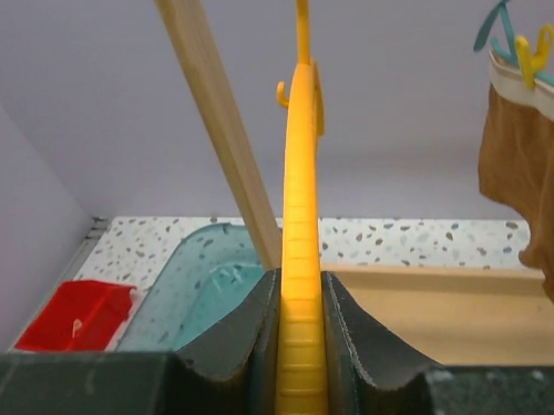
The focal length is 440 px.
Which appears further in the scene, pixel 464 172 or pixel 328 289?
pixel 464 172

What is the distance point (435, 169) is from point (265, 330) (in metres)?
0.70

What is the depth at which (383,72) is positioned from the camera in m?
0.64

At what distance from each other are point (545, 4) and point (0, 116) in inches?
38.17

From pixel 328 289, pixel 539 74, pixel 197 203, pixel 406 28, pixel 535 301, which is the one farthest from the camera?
pixel 197 203

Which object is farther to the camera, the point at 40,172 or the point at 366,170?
the point at 40,172

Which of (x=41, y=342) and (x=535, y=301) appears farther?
(x=41, y=342)

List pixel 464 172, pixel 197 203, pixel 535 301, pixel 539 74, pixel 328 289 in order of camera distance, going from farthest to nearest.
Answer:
pixel 197 203
pixel 464 172
pixel 535 301
pixel 539 74
pixel 328 289

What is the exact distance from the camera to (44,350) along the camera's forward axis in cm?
77.4

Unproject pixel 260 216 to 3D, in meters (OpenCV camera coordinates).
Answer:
(-0.018, 0.011, 0.510)

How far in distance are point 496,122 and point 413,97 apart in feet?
0.59

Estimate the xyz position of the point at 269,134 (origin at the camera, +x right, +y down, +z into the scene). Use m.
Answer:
(-0.012, -0.128, 0.780)

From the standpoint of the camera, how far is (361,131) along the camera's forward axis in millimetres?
719

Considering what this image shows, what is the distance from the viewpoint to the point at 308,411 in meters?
0.09

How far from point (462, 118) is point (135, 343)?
2.212ft

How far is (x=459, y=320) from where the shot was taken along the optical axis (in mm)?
644

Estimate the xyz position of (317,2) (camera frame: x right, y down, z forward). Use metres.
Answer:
(0.055, -0.274, 0.592)

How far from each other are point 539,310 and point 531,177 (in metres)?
0.26

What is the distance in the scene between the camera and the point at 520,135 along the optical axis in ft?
1.49

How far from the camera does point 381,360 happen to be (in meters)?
0.07

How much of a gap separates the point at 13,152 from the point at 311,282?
1009 mm

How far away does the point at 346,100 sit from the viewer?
26.98 inches

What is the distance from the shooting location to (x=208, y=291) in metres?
0.83
